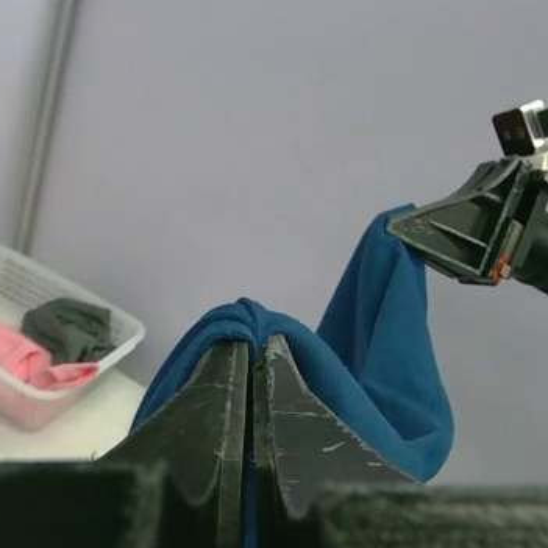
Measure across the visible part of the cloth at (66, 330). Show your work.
Actual size ≈ 13.5 cm
Endpoints: (26, 334), (110, 327)
Apparent size = √((110 − 26)² + (334 − 327)²) = 84 px
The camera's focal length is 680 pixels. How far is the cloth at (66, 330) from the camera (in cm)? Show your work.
Depth = focal length × actual size ÷ apparent size = 680 × 13.5 ÷ 84 = 109.3 cm
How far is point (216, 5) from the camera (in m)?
0.98
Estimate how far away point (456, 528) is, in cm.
3.2
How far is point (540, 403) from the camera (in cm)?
92.8
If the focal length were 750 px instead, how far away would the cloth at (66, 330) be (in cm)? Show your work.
Depth = focal length × actual size ÷ apparent size = 750 × 13.5 ÷ 84 = 120.5 cm
